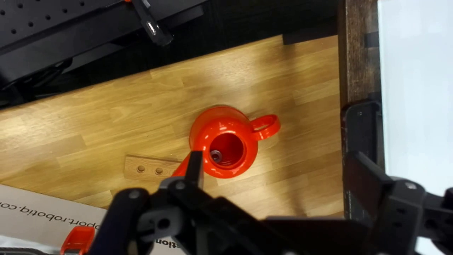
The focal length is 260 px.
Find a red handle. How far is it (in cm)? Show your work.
Location: (266, 126)
Endpoints: (253, 131), (279, 121)
Size in the image = √((279 - 253)² + (131 - 121)²) = 28 px
Actual size ≈ 3.9 cm
Depth = focal length · actual size / size in the image = 260 · 3.9 / 28 = 36.2 cm
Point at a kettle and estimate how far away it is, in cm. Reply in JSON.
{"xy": [214, 126], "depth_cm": 36.9}
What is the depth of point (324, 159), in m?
0.488
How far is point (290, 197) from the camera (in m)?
0.498
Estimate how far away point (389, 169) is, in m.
0.264
